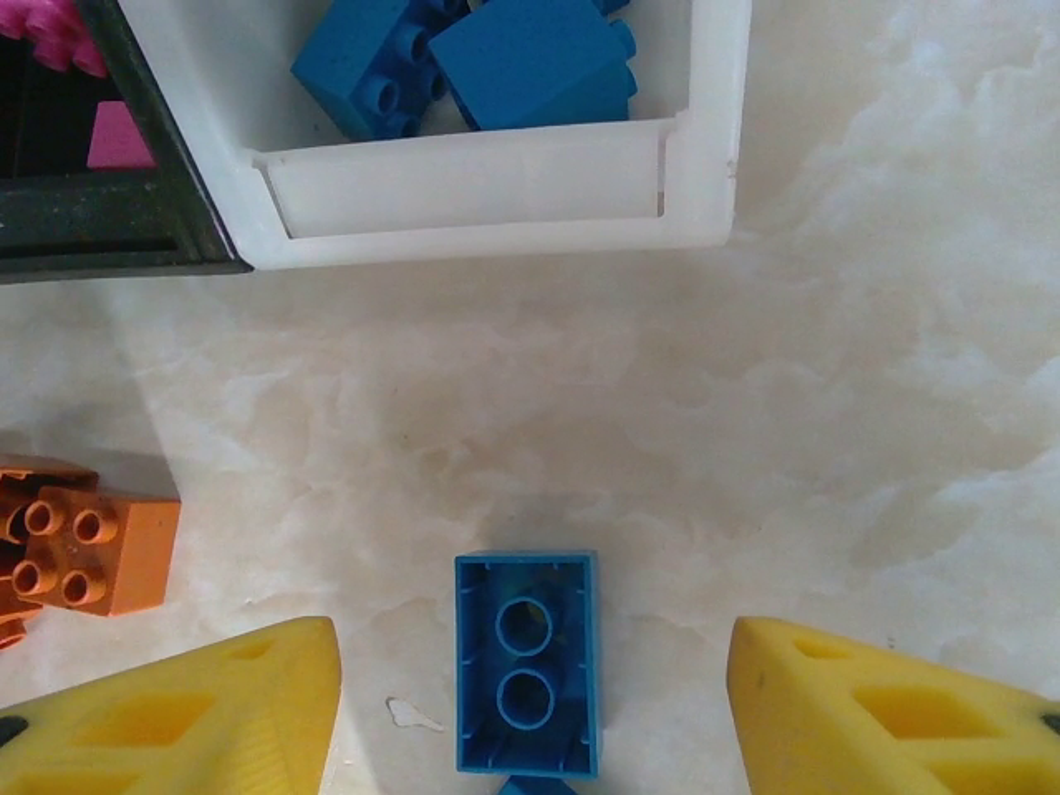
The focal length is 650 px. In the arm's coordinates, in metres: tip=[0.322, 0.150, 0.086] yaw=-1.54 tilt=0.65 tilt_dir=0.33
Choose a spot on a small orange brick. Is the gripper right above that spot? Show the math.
Small orange brick: pixel (101, 545)
Where the gripper would land: (586, 601)
Error right in the image ≈ -0.132 m
Error up in the image ≈ 0.011 m
Image right, in the arm's axes = (cos(yaw), sin(yaw)) = (cos(-1.54), sin(-1.54)) = (0.031, -1.000)
Image up, in the arm's axes = (-sin(yaw), cos(yaw)) = (1.000, 0.031)
Move = error right × image right + error up × image up = -0.132 × (0.031, -1.000) + 0.011 × (1.000, 0.031) = (0.007, 0.132) m
New position = tip + move = (0.322, 0.150) + (0.007, 0.132) = (0.329, 0.282) m
Length of the move = √(0.007² + 0.132²) = 0.132 m
Lined up (within 0.02 m)? 0.132 ≥ 0.02, so no
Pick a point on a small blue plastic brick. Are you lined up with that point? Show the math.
Small blue plastic brick: pixel (524, 62)
Where the gripper would land: (586, 601)
Error right in the image ≈ -0.010 m
Error up in the image ≈ 0.125 m
Image right, in the arm's axes = (cos(yaw), sin(yaw)) = (cos(-1.54), sin(-1.54)) = (0.031, -1.000)
Image up, in the arm's axes = (-sin(yaw), cos(yaw)) = (1.000, 0.031)
Move = error right × image right + error up × image up = -0.010 × (0.031, -1.000) + 0.125 × (1.000, 0.031) = (0.125, 0.014) m
New position = tip + move = (0.322, 0.150) + (0.125, 0.014) = (0.447, 0.164) m
Length of the move = √(0.125² + 0.014²) = 0.126 m
Lined up (within 0.02 m)? 0.126 ≥ 0.02, so no
